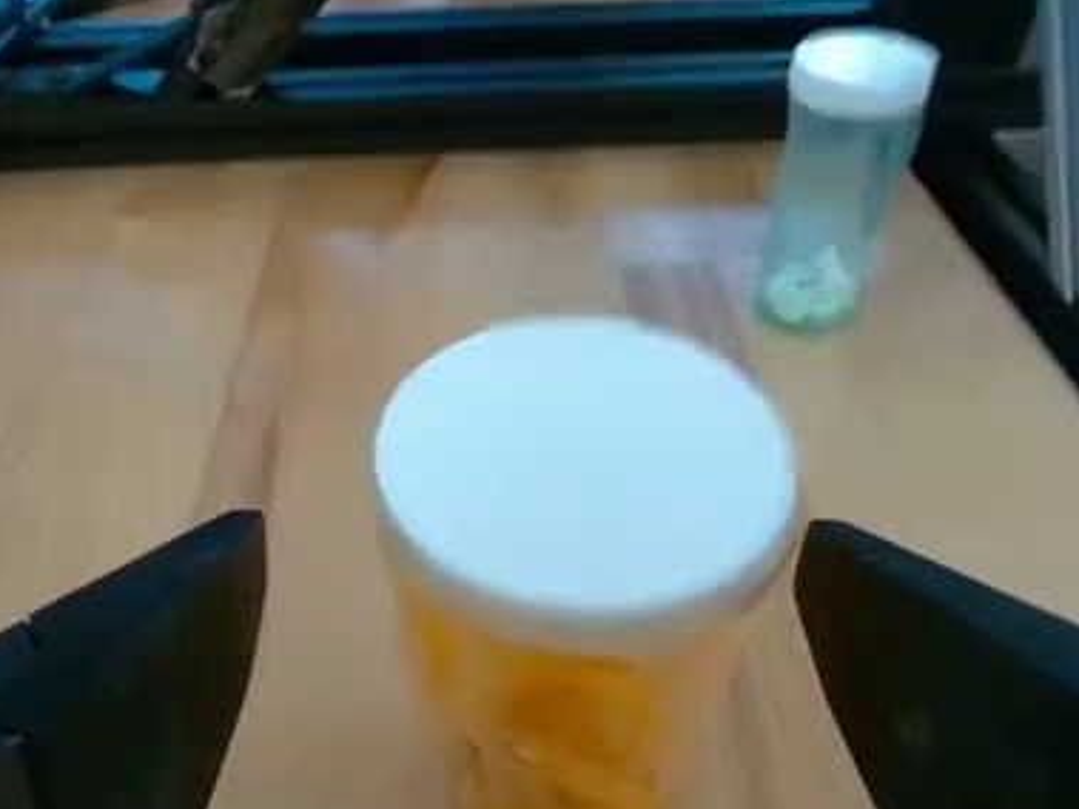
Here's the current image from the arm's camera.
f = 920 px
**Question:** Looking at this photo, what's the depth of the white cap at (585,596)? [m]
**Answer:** 0.087 metres

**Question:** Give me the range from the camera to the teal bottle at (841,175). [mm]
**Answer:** 192 millimetres

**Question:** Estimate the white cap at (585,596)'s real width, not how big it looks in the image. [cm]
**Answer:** 4.4 centimetres

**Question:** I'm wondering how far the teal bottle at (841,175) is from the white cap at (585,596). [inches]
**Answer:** 5.6 inches

